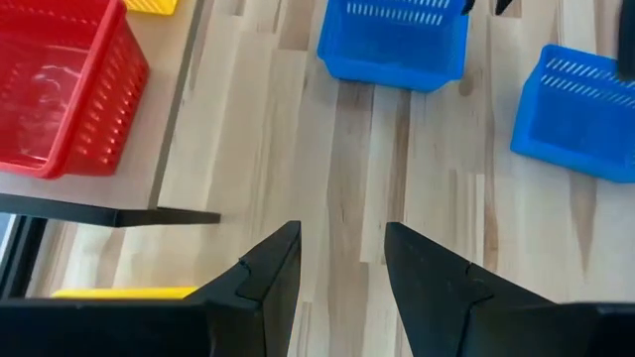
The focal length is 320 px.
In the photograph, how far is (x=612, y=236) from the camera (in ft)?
1.15

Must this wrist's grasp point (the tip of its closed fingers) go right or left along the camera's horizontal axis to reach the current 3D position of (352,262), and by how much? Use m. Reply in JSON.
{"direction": "right", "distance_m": 0.026}

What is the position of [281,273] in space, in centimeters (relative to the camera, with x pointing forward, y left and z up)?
(7.1, 0.8, -2.0)

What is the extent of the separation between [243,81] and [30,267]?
0.32 m

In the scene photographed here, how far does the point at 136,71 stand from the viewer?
22.3cm

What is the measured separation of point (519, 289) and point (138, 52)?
25.4 centimetres

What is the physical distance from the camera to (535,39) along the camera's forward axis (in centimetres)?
40.2

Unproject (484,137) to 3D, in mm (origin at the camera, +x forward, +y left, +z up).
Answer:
(377, -195, 52)

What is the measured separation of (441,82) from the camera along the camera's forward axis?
349 millimetres

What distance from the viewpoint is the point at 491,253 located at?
13.80 inches

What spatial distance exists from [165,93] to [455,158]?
30.8cm

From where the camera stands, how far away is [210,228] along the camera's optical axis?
36.5 cm

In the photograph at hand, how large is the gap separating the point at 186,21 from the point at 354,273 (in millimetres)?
286

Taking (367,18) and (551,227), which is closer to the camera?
(551,227)

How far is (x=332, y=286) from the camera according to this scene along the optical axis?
34.9 centimetres

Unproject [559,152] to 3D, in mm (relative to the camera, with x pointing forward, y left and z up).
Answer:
(321, -242, 30)

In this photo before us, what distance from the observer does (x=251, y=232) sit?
1.192ft

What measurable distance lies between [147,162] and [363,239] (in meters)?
0.23

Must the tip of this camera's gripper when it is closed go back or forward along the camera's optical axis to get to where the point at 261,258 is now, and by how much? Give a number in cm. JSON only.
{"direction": "back", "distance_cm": 3.4}

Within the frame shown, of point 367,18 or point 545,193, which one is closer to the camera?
point 545,193

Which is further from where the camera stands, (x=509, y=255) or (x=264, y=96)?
(x=264, y=96)

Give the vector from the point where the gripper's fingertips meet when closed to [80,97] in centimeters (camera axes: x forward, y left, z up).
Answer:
(6.1, 13.9, 6.4)

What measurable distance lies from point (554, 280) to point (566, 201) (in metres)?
0.09

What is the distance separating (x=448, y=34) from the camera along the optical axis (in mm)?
394

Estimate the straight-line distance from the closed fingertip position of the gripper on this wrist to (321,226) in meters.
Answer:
0.26
